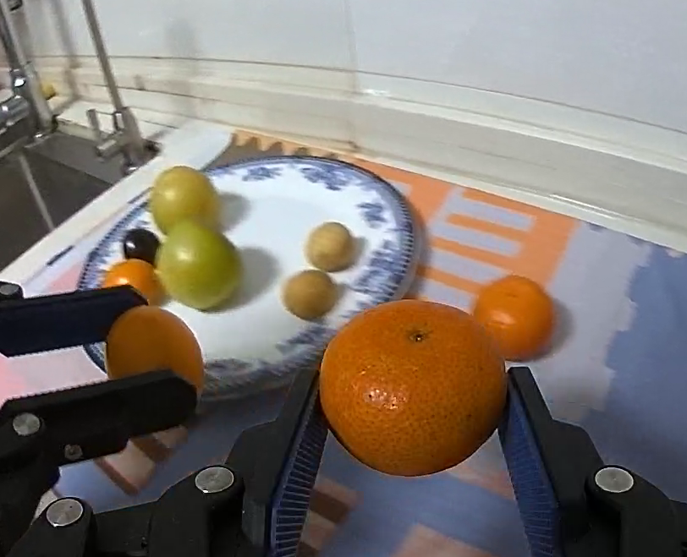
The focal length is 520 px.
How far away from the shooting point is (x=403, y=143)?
0.381 meters

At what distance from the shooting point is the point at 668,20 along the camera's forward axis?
223mm

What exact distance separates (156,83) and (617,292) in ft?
1.653

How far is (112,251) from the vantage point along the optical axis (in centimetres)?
33.5

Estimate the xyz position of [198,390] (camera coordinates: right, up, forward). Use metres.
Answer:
(-0.048, -0.036, 0.163)

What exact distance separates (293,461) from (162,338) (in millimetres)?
81

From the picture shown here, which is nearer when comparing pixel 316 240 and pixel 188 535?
pixel 188 535

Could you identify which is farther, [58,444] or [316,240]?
[316,240]

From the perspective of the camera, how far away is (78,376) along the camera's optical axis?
268 mm

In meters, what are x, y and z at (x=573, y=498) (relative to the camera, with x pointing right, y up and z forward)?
(0.035, -0.035, 0.071)

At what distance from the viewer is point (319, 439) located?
0.112 meters

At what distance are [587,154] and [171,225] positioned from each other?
0.270 meters

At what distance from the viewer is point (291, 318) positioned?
27.6 centimetres

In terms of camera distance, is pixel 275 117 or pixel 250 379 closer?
pixel 250 379

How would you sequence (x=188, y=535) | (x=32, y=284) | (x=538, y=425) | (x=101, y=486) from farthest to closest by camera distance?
(x=32, y=284)
(x=101, y=486)
(x=538, y=425)
(x=188, y=535)

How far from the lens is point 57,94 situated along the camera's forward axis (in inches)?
27.49

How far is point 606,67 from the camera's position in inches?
10.45

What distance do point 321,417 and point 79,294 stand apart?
3.92 inches

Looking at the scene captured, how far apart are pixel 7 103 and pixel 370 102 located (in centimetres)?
52.1

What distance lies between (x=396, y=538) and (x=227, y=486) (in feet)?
0.421

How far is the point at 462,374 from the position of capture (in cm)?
10.2

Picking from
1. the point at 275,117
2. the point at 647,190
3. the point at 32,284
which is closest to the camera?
the point at 647,190

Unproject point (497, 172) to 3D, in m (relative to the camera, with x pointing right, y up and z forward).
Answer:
(0.107, 0.074, 0.348)
